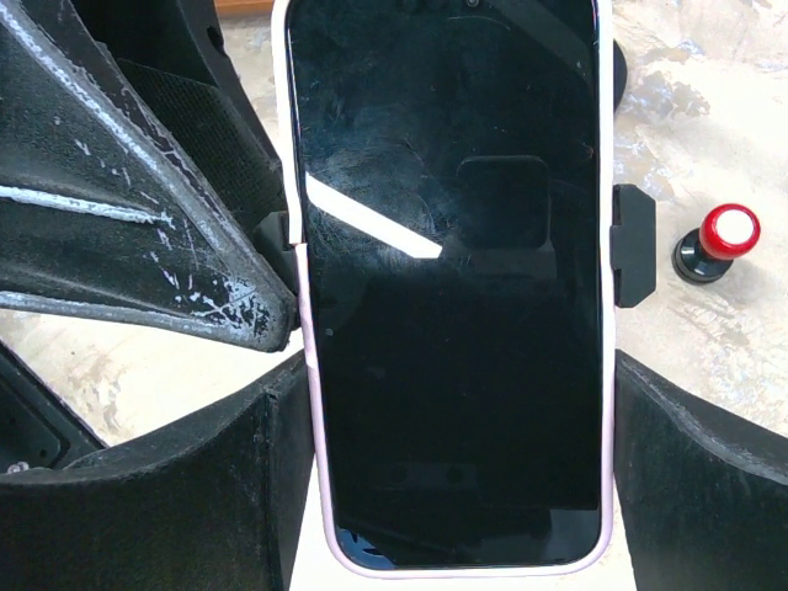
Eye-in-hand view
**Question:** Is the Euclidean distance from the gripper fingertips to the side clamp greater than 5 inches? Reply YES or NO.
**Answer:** NO

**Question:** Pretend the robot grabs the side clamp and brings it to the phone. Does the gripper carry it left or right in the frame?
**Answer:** Left

